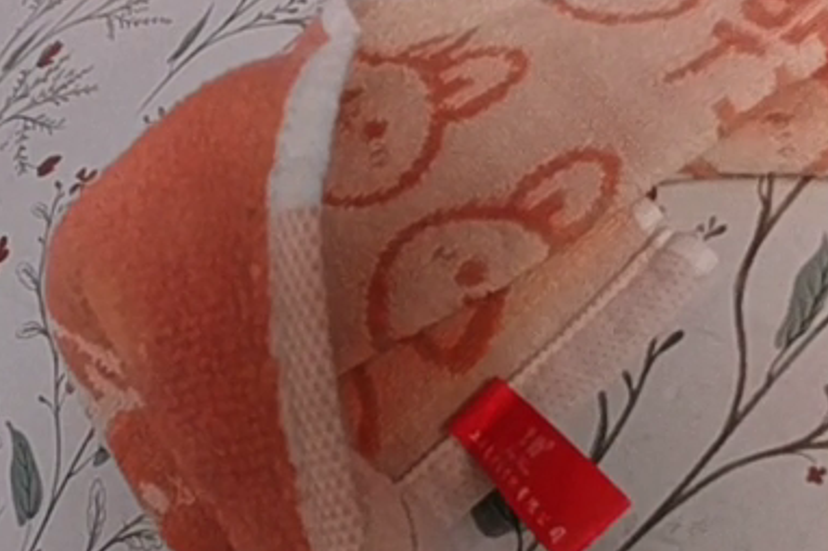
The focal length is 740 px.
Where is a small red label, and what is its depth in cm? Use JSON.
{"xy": [540, 471], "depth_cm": 12.4}
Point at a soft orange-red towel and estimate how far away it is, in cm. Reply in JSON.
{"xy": [475, 211], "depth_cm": 15.8}
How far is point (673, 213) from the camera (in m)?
0.159
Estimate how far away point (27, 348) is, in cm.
21.6
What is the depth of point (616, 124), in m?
0.151
